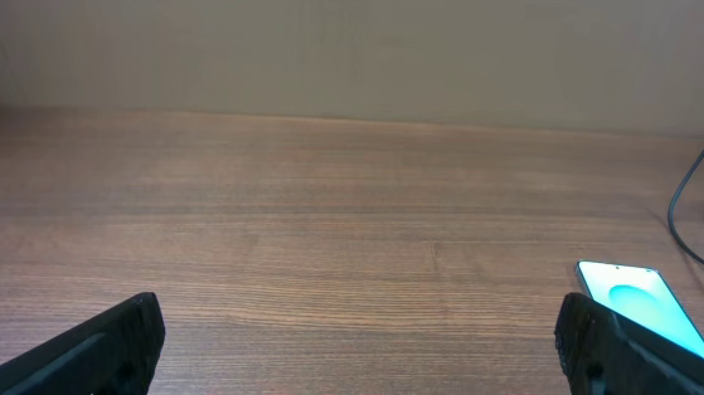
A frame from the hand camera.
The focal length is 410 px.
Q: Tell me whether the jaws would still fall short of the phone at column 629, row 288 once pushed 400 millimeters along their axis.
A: No
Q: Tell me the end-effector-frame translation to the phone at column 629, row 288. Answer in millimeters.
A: 219 millimeters to the right, then 164 millimeters down, then 188 millimeters forward
